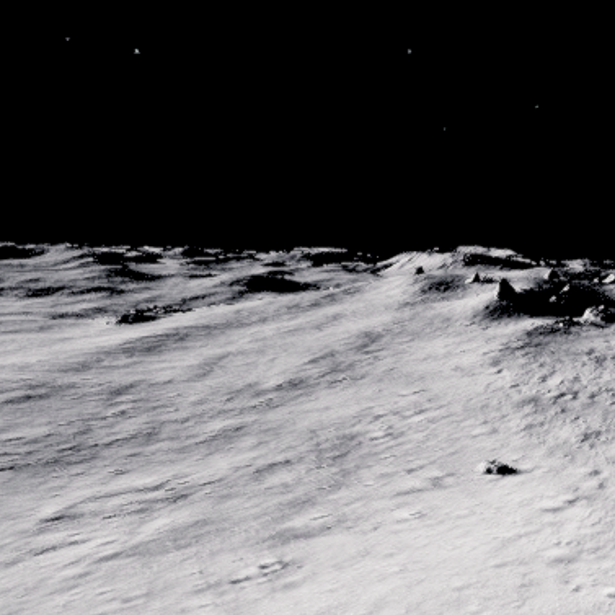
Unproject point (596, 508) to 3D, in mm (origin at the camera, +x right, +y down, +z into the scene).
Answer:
(10542, 7414, 17736)

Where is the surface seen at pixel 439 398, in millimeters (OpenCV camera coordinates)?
(10107, 7173, 38463)

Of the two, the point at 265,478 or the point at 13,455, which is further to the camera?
the point at 13,455

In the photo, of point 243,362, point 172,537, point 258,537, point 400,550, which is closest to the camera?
point 400,550

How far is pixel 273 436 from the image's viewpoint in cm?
3520

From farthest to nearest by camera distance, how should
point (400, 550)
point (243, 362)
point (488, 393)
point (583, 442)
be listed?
point (243, 362) > point (488, 393) > point (583, 442) > point (400, 550)

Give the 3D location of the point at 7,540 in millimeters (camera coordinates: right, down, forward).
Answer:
(-12343, 9843, 22239)

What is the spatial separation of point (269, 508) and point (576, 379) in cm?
2676

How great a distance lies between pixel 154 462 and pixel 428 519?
18362 mm

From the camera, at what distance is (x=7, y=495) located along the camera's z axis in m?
27.1

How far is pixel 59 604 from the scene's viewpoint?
53.2 ft

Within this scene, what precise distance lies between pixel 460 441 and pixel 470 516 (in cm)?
1056

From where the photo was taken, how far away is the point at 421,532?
58.6ft

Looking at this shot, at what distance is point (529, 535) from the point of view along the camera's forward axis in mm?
16230

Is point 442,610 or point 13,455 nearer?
point 442,610

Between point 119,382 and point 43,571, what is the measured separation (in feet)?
116

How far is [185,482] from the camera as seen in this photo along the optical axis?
2816 cm

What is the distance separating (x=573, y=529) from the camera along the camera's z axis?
53.1 feet

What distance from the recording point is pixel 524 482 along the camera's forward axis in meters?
21.7

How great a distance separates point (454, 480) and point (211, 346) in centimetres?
5527

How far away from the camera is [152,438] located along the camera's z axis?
35895 mm

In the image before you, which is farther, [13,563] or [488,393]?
[488,393]

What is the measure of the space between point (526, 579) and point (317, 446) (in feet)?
65.5
